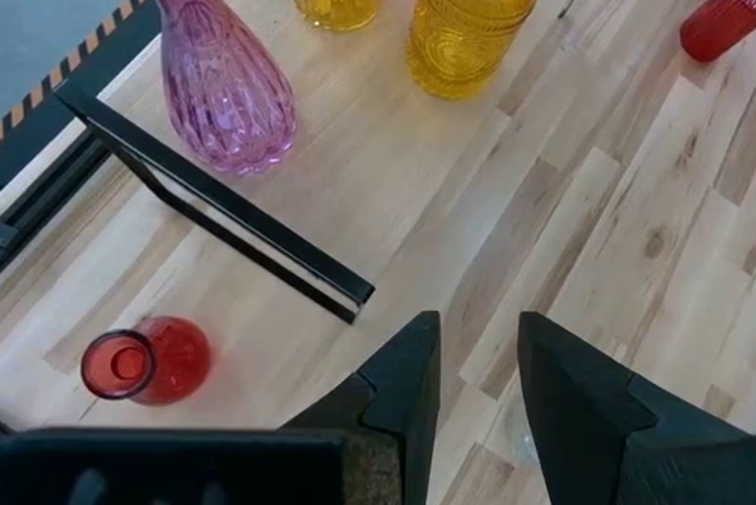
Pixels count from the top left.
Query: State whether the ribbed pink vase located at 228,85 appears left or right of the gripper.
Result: Left
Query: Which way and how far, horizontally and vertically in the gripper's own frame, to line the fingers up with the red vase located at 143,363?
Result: 20.3 cm to the left, 12.2 cm down
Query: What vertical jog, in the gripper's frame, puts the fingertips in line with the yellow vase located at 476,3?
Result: 8.8 cm up
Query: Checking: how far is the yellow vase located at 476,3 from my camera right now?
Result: 25.4 cm
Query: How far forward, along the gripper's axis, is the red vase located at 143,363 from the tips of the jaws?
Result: 17.3 cm
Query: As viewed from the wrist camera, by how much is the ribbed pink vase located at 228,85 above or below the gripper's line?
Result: 4.9 cm up
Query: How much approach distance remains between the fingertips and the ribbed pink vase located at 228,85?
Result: 15.4 cm
